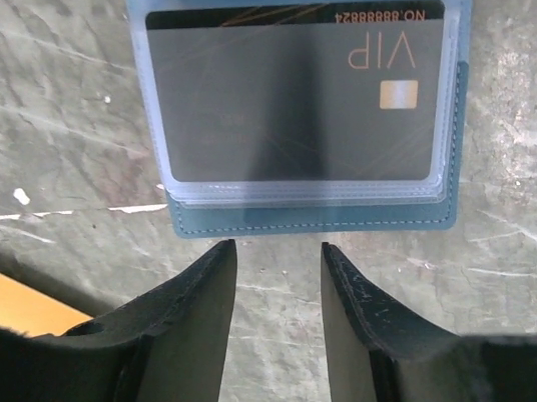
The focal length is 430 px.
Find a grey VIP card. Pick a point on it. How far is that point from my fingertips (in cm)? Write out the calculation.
Where the fingertips would meet: at (277, 252), depth: about 14.9 cm
Grey VIP card: at (298, 84), depth: about 12.9 cm
Forward = object depth - fingertip depth = 12.9 - 14.9 = -2.0 cm
Right of the fingertips: about 0.7 cm
Down from the fingertips: about -5.2 cm
Distance = sqrt(forward^2 + right^2 + down^2) = sqrt((-2.0)^2 + 0.7^2 + (-5.2)^2) = 5.6 cm
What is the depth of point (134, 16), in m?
0.126
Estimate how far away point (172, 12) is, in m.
0.123
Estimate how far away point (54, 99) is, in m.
0.155
